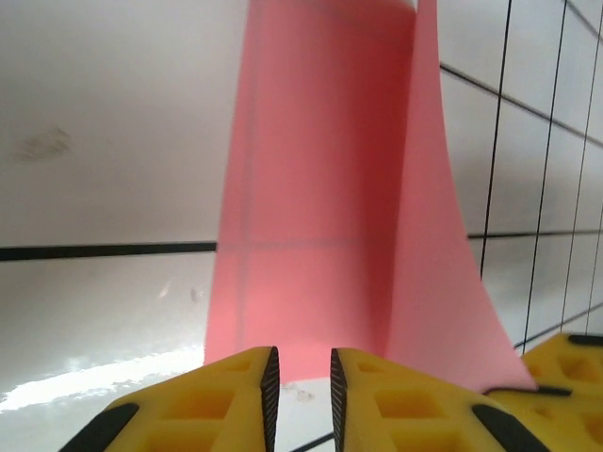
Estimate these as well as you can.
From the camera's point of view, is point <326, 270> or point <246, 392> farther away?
point <326, 270>

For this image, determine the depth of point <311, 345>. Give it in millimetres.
173

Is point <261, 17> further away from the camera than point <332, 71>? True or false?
false

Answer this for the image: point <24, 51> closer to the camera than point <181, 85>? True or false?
true

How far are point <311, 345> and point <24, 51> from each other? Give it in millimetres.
149

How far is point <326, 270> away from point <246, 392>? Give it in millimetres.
108

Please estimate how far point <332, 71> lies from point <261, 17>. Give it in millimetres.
39

